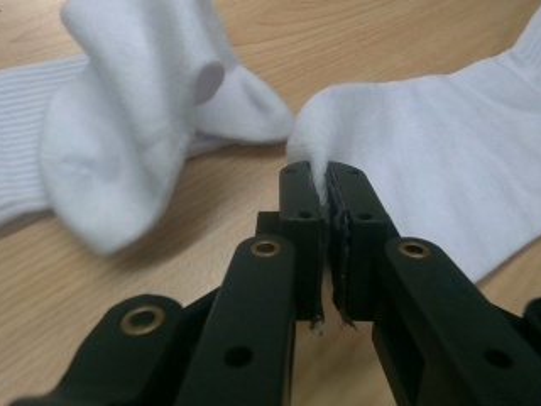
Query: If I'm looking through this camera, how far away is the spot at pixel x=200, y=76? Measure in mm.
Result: 103 mm
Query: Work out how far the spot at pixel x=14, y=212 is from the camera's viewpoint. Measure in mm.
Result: 130 mm
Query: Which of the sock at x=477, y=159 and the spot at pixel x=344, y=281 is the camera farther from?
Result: The sock at x=477, y=159
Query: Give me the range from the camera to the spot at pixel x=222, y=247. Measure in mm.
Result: 134 mm
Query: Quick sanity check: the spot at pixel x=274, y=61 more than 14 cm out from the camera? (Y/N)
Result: Y
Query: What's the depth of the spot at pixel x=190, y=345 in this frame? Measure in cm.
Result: 6.7 cm
